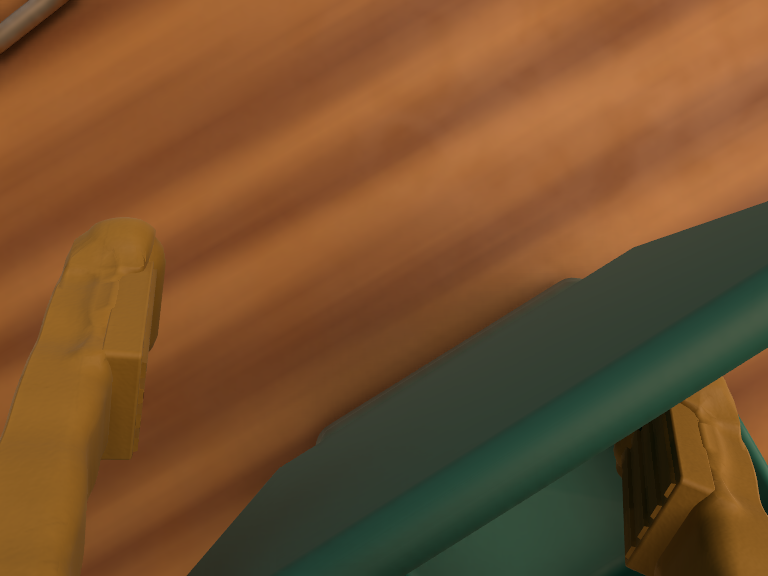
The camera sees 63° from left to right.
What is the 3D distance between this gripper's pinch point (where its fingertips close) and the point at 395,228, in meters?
0.13

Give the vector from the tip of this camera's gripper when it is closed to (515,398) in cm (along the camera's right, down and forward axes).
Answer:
(1.3, 0.3, -5.1)

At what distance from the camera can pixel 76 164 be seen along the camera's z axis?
0.816 ft

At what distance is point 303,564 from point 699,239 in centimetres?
9.7

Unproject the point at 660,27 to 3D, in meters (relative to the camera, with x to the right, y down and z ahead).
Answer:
(0.112, -0.106, 0.257)

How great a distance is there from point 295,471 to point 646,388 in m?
0.10

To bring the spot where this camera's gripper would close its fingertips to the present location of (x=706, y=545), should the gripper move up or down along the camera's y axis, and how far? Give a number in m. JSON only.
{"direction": "down", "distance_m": 0.026}

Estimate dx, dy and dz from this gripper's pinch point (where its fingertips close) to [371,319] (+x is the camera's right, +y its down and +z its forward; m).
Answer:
(-0.009, 0.001, 0.122)

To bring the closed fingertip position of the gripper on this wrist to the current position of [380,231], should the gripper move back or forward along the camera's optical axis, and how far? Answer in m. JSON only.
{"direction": "forward", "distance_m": 0.121}

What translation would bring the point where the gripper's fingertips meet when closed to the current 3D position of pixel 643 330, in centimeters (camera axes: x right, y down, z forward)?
(2.8, -0.7, -5.7)

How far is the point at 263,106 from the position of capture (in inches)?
9.88

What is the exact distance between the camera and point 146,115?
0.25m

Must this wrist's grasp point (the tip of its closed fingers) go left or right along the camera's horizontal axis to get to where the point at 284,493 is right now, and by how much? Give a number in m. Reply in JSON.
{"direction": "left", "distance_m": 0.025}

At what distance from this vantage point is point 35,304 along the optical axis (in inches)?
9.87

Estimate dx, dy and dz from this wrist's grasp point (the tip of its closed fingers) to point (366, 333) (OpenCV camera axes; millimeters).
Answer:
(-12, 6, 123)

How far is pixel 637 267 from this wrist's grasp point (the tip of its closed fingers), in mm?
54

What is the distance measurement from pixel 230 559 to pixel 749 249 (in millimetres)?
87

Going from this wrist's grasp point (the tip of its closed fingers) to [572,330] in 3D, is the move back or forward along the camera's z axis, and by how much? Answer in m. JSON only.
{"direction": "back", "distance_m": 0.026}

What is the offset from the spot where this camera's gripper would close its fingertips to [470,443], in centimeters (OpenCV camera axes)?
(0.6, 0.6, -6.0)

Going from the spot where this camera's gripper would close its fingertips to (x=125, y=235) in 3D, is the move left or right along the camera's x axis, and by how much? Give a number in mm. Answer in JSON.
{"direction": "left", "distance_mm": 51}
